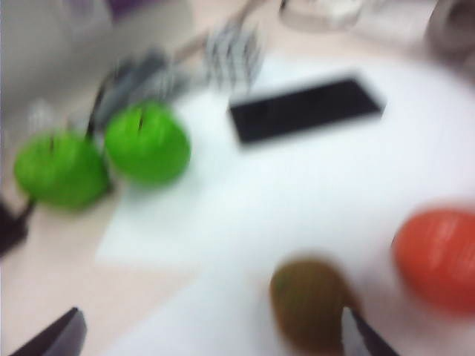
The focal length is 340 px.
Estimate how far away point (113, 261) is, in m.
0.30
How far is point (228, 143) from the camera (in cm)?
37.9
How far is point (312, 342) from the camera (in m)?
0.19
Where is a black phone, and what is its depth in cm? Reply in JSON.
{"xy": [340, 100], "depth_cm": 38.7}
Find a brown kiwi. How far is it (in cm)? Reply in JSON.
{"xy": [310, 293], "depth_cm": 21.1}
